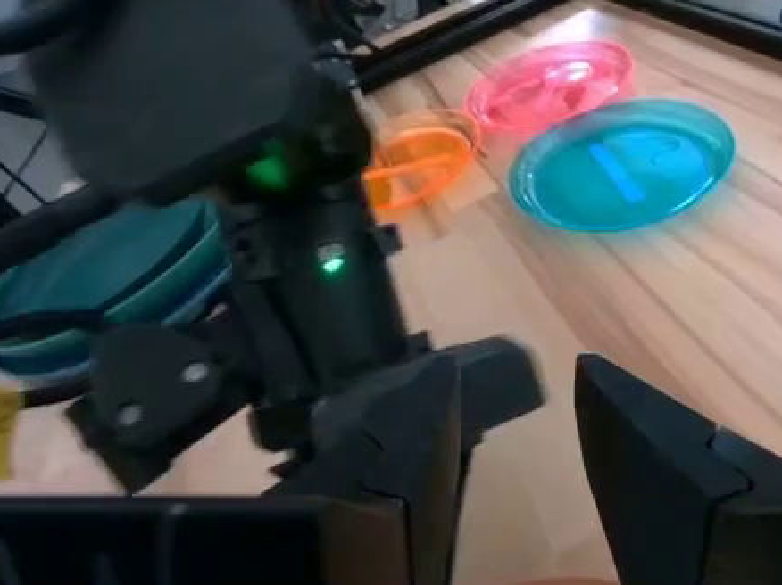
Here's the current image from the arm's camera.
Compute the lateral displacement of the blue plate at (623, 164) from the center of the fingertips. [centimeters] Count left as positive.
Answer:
-10.1
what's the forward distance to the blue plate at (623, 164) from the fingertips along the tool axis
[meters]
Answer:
0.334
